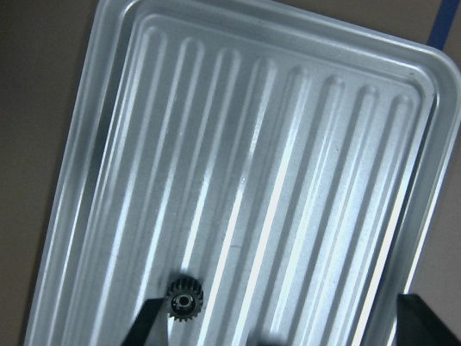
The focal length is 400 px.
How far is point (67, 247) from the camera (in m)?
0.22
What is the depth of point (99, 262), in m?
0.23
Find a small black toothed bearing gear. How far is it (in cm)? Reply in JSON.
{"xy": [185, 294], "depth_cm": 22.1}
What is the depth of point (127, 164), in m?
0.22
